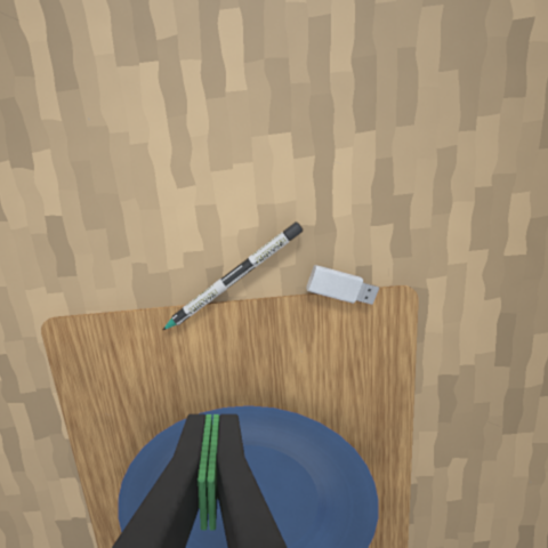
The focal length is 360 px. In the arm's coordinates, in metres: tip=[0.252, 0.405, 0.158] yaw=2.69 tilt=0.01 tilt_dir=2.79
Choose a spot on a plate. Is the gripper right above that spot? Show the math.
Plate: pixel (289, 475)
Spot straight below the gripper: (222, 319)
Error right in the picture ~ 0.047 m
Error up in the picture ~ -0.124 m
Picture right, in the arm's axes = (cos(yaw), sin(yaw)) = (cos(2.69), sin(2.69)) = (-0.900, 0.436)
Picture up, in the arm's axes = (-sin(yaw), cos(yaw)) = (-0.436, -0.900)
Move = error right * picture right + error up * picture up = 0.047 * (-0.900, 0.436) + (-0.124) * (-0.436, -0.900) = (0.012, 0.132) m
New position = tip + move = (0.252, 0.405) + (0.012, 0.132) = (0.264, 0.537) m
Distance to move = sqrt(0.012**2 + 0.132**2) = 0.133 m
Lined up (within 0.02 m)? 0.133 >= 0.02, so no
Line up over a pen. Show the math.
Pen: pixel (235, 274)
Spot straight below the gripper: (222, 319)
Error right in the picture ~ 0.009 m
Error up in the picture ~ 0.033 m
Picture right, in the arm's axes = (cos(yaw), sin(yaw)) = (cos(2.69), sin(2.69)) = (-0.900, 0.436)
Picture up, in the arm's axes = (-sin(yaw), cos(yaw)) = (-0.436, -0.900)
Move = error right * picture right + error up * picture up = 0.009 * (-0.900, 0.436) + 0.033 * (-0.436, -0.900) = (-0.022, -0.026) m
New position = tip + move = (0.252, 0.405) + (-0.022, -0.026) = (0.230, 0.379) m
Distance to move = sqrt((-0.022)**2 + (-0.026)**2) = 0.034 m
Lined up already (within 0.02 m)? 0.034 >= 0.02, so no
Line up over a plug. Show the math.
Plug: pixel (340, 285)
Spot straight below the gripper: (222, 319)
Error right in the picture ~ 0.075 m
Error up in the picture ~ 0.025 m
Picture right, in the arm's axes = (cos(yaw), sin(yaw)) = (cos(2.69), sin(2.69)) = (-0.900, 0.436)
Picture up, in the arm's axes = (-sin(yaw), cos(yaw)) = (-0.436, -0.900)
Move = error right * picture right + error up * picture up = 0.075 * (-0.900, 0.436) + 0.025 * (-0.436, -0.900) = (-0.078, 0.010) m
New position = tip + move = (0.252, 0.405) + (-0.078, 0.010) = (0.174, 0.415) m
Distance to move = sqrt((-0.078)**2 + 0.010**2) = 0.079 m
Lined up already (within 0.02 m)? 0.079 >= 0.02, so no
